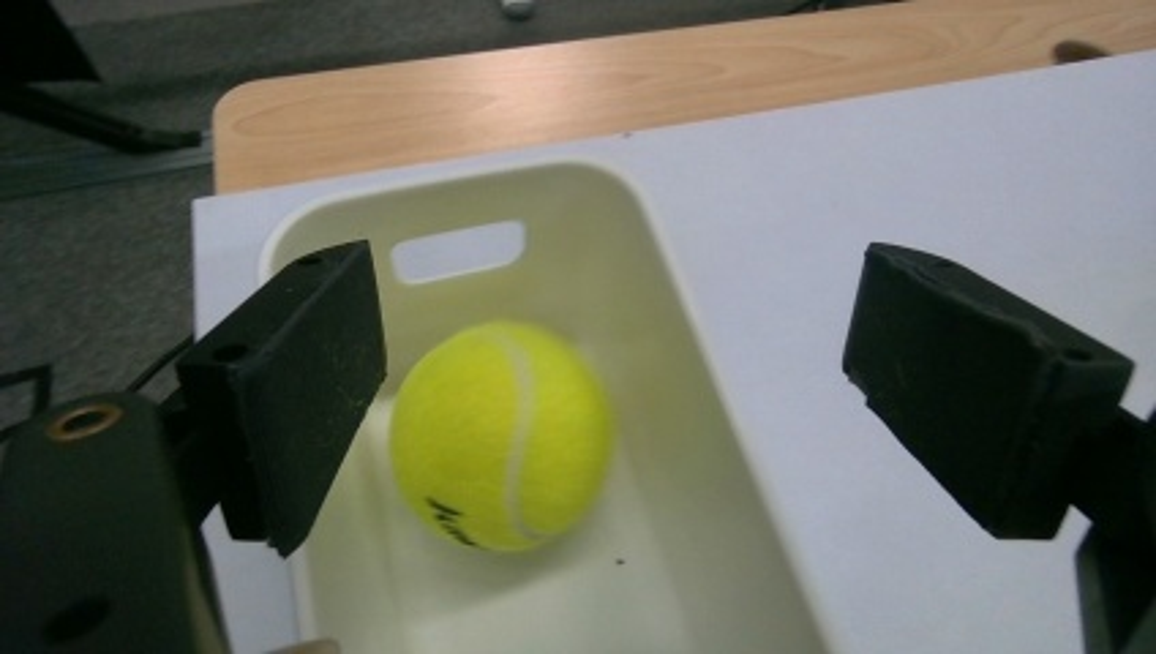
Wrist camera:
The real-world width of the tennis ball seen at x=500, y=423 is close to 6.2 cm.
